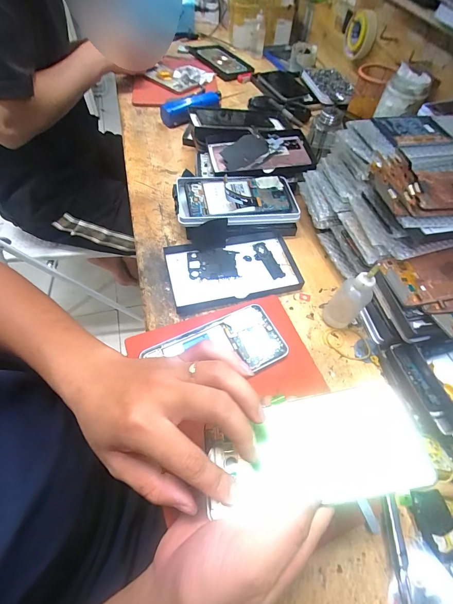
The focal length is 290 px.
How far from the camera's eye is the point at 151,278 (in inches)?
15.62

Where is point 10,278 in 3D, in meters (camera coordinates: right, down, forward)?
(-0.245, -0.027, 0.329)

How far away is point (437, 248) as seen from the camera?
0.332m

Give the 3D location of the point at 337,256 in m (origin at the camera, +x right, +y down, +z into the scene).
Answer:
(0.157, -0.064, 0.412)

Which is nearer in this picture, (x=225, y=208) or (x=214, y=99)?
(x=225, y=208)

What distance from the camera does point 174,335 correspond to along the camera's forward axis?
0.343 m

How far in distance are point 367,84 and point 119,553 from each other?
82.8 centimetres

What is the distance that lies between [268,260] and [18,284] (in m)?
0.314

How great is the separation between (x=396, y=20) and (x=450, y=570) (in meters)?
0.699

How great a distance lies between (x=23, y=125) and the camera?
1.651ft

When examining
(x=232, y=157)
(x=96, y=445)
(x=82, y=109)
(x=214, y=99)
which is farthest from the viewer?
(x=82, y=109)

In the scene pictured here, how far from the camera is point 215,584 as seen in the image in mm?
160

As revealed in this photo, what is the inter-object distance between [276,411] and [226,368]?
0.073m

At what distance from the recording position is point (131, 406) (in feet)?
0.644

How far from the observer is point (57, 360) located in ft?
0.839

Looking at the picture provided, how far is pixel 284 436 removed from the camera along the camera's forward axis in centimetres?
23.6

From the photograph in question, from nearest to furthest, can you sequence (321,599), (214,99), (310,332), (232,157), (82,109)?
1. (321,599)
2. (310,332)
3. (232,157)
4. (214,99)
5. (82,109)

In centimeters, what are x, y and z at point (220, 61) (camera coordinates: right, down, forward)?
(-1.5, -57.2, 69.1)

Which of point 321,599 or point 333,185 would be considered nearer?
point 321,599

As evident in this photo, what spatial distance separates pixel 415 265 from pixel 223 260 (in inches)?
9.38

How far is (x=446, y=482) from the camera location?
0.279 m

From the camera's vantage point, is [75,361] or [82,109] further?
[82,109]

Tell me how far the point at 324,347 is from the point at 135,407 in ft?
0.815
